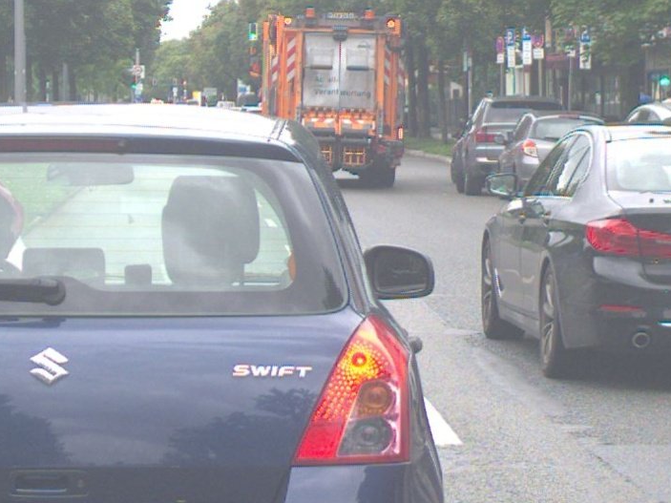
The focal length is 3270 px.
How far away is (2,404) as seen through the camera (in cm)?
672

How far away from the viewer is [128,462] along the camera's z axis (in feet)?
22.1

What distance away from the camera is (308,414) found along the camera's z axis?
22.2 feet

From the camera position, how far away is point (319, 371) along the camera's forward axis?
680 centimetres

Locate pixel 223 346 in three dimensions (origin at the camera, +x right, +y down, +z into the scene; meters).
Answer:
(-0.23, 0.19, 6.69)

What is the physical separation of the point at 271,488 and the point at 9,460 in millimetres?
540

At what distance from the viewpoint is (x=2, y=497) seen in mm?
6668

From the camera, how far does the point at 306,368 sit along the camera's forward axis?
6.82 meters

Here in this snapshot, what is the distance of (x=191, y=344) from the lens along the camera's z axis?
6.80 metres

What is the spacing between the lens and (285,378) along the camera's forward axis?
6.80m

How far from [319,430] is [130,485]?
410mm

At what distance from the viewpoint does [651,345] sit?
16.9 metres

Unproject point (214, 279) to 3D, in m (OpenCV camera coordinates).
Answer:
(-0.27, 0.06, 7.15)

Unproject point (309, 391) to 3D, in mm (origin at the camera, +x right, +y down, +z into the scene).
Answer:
(-53, 286, 6758)
